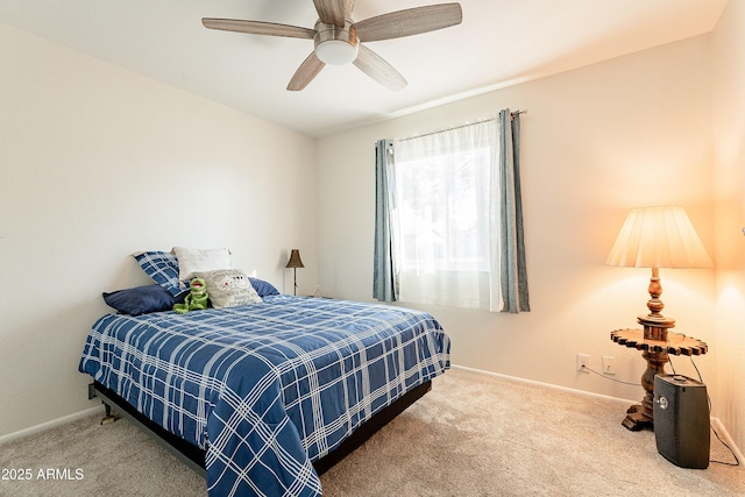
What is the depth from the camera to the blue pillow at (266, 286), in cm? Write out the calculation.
Edges: (249, 282), (280, 294)
Physical size parallel to the image plane ≈ 30.0 cm
Size in the image = √((280 − 249)² + (294 − 282)²) = 33 px
Focal length ≈ 330 px
Depth = focal length × physical size / size in the image = 330 × 30.0 / 33 = 300.0 cm
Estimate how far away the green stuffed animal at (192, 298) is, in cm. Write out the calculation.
Edges: (195, 277), (195, 310)
Physical size parallel to the image plane ≈ 24.9 cm
Size in the image = 310 − 277 = 33 px
Depth = focal length × physical size / size in the image = 330 × 24.9 / 33 = 249.0 cm
